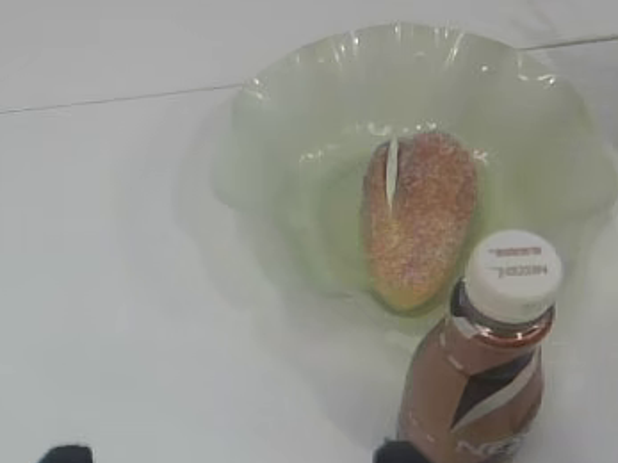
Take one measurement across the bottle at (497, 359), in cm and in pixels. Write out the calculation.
Physical size ≈ 5.0 cm
Edge pixels: (435, 326), (542, 384)
Size in pixels = √((542 - 435)² + (384 - 326)²) = 122 px
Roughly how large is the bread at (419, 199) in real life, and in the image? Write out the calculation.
Physical size ≈ 9.8 cm
Edge pixels: (419, 134), (419, 307)
Size in pixels = 307 - 134 = 173 px
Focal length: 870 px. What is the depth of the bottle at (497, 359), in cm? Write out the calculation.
Depth = focal length · physical size / size in pixels = 870 · 5.0 / 122 = 35.7 cm
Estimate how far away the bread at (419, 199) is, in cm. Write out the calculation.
Depth = focal length · physical size / size in pixels = 870 · 9.8 / 173 = 49.3 cm
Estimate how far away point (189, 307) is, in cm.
50.7
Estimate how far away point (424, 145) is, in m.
0.484
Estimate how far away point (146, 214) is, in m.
0.549
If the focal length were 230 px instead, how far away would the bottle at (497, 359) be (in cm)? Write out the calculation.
Depth = focal length · physical size / size in pixels = 230 · 5.0 / 122 = 9.4 cm
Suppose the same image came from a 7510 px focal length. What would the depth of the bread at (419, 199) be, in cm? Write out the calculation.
Depth = focal length · physical size / size in pixels = 7510 · 9.8 / 173 = 425.4 cm
